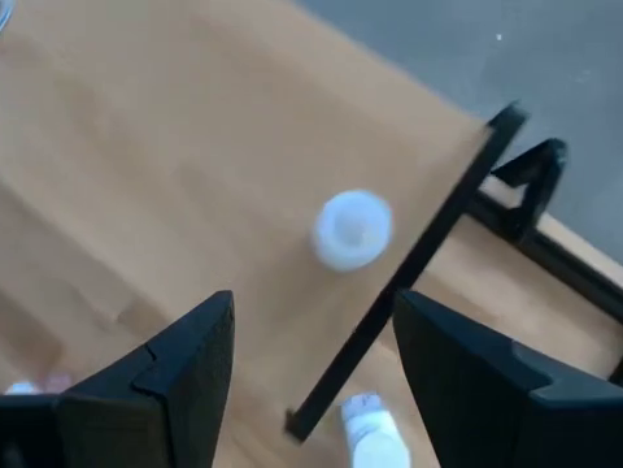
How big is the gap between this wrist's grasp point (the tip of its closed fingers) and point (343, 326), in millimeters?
131

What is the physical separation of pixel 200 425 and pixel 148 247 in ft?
0.602

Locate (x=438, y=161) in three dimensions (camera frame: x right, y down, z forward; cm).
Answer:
(7.3, -4.2, 25.0)

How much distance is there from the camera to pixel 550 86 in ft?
4.403

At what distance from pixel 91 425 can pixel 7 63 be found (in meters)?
0.304

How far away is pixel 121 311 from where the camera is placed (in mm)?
378

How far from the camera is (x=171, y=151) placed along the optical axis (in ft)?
0.814

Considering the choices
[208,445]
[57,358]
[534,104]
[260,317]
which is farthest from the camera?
[534,104]

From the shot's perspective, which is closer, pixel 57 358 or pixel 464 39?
pixel 57 358

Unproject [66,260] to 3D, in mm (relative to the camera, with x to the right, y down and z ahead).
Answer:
(-233, 25, 382)

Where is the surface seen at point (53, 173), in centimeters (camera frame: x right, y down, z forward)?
(-15.7, -3.7, 24.3)

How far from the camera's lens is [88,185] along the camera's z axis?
24.3 cm

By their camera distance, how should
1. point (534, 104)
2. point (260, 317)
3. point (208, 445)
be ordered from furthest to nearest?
point (534, 104) > point (260, 317) > point (208, 445)

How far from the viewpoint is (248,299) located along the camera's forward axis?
0.236 m

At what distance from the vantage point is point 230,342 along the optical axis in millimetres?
97

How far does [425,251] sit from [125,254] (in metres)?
0.166

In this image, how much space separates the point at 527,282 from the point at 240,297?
0.283 meters

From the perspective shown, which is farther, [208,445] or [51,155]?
[51,155]

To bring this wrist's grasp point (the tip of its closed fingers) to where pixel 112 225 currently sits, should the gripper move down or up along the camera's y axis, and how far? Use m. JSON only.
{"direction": "up", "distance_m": 0.024}

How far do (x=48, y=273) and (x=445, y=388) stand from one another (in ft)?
1.332

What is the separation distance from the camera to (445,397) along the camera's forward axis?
0.082 m

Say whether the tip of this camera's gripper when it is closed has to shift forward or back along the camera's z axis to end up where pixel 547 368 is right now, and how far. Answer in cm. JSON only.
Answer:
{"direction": "back", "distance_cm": 4.2}

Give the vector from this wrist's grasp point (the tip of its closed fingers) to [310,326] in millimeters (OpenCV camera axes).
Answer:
(-3, 33, 125)

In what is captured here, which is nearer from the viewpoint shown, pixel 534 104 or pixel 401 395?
pixel 401 395

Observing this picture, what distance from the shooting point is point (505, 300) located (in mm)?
392

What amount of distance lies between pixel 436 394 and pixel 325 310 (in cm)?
15.2

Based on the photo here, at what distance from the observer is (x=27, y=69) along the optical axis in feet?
0.829
